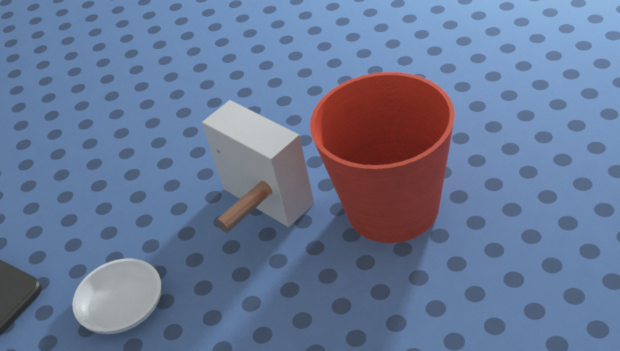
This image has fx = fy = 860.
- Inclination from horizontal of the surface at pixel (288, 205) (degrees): 90°
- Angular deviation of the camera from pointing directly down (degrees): 46°
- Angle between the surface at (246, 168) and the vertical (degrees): 0°
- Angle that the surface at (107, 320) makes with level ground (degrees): 0°
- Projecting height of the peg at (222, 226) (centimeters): 4 centimeters
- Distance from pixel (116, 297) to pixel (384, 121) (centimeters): 21 centimeters
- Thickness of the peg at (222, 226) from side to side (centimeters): 1 centimeter
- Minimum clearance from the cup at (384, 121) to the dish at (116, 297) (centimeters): 13 centimeters
